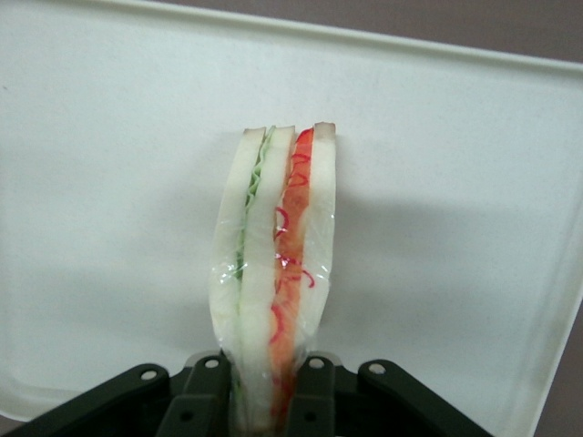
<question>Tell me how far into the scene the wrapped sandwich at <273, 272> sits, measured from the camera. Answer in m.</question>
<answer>0.128 m</answer>
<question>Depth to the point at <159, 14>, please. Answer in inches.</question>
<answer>7.4 in</answer>
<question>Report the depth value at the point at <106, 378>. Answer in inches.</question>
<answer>9.6 in</answer>
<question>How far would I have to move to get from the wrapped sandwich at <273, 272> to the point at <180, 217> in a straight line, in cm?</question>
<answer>10.9 cm</answer>
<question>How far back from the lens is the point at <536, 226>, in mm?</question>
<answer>215 mm</answer>
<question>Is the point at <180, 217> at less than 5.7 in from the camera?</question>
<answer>no</answer>
